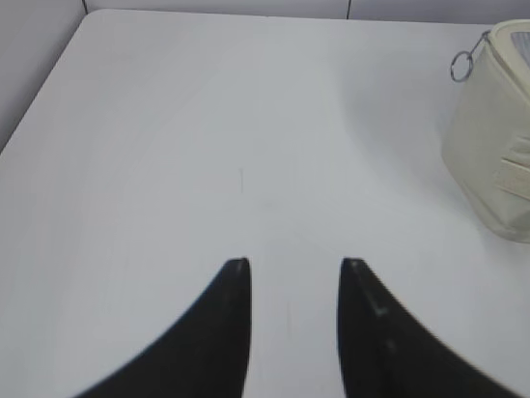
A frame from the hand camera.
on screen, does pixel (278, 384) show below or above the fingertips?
below
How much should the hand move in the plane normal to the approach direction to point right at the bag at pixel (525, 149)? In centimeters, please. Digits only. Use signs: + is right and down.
[18.0, 4.6]
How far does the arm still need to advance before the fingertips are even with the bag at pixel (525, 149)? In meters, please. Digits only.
0.246
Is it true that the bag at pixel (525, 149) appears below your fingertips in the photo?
no
